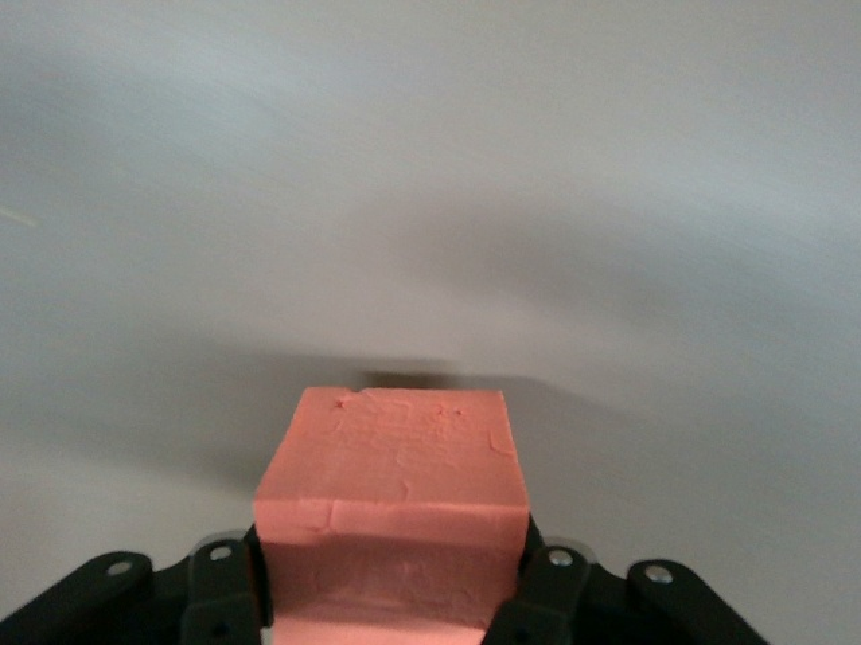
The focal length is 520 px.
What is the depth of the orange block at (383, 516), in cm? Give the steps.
Real size ≈ 5.9 cm
Edge pixels: (256, 516), (528, 516)
Size in the image = 528 - 256 = 272 px
Distance = focal length × real size / size in the image = 520 × 5.9 / 272 = 11.3 cm
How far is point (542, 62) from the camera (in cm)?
16.2
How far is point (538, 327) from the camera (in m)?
0.18
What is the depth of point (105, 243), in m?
0.18
